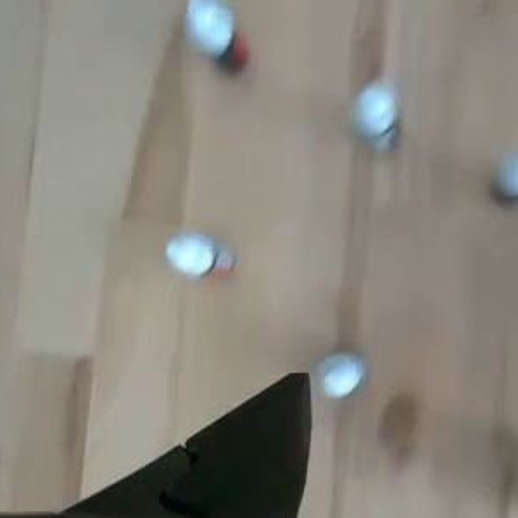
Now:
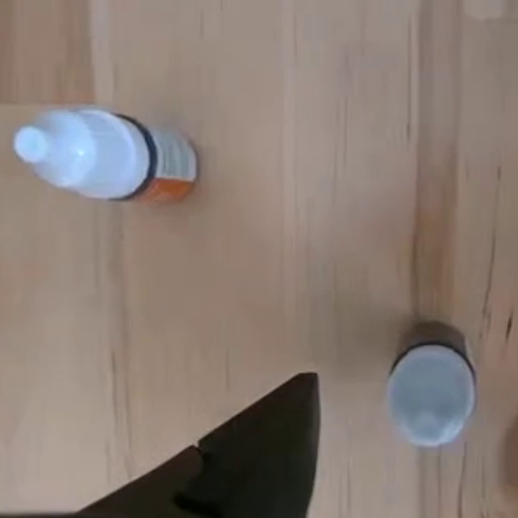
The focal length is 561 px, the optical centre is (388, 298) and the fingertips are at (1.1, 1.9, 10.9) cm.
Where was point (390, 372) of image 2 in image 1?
[321, 362]
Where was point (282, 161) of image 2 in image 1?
[277, 263]
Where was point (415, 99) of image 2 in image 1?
[345, 239]
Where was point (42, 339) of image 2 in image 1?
[133, 347]
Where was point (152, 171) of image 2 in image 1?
[214, 264]
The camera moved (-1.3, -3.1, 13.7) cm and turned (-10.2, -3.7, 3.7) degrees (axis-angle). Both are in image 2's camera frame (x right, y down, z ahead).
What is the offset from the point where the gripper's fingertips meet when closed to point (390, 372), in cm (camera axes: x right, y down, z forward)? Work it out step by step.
Same point in image 1: (321, 362)
Lens distortion: small
With the camera's turn undone = (321, 362) rotated by (10.2, 3.7, -3.7) degrees = (359, 265)
Disparity in y = 265 - 372 = -107 px
Pixels from centre = 265 - 298 = -33 px
Depth = (focal length * move down - pixels from centre * move ahead) / disparity = (561 * (-3.1) - (-33) * 13.7) / (-107) = (-1739.1 - (-452.1)) / (-107) = -1287 / (-107) = 12.0 cm
Right of the camera = (x - centre x) * depth / focal length = (390 - 388) * 12.0 / 561 = 0.0 cm
Down from the camera = (y - centre y) * depth / focal length = (372 - 298) * 12.0 / 561 = 1.6 cm
Offset = (right, down, depth) - fingertips = (0.0, 1.6, 12.0) - (1.1, 1.9, 10.9) = (-1.1, -0.3, 1.1) cm
Between the fingers? maybe
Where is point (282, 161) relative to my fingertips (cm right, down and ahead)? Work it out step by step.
Same point in image 1: (277, 263)
Lens distortion: small, but the shift is too small to rely on once the turn is undone
Depth ≈ 14.5 cm
Right of the camera = (x - centre x) * depth / focal length = (282 - 388) * 14.5 / 561 = -2.7 cm
Down from the camera = (y - centre y) * depth / focal length = (161 - 298) * 14.5 / 561 = -3.5 cm
Offset = (right, down, depth) - fingertips = (-2.7, -3.5, 14.5) - (1.1, 1.9, 10.9) = (-3.8, -5.4, 3.6) cm
Between the fingers? no
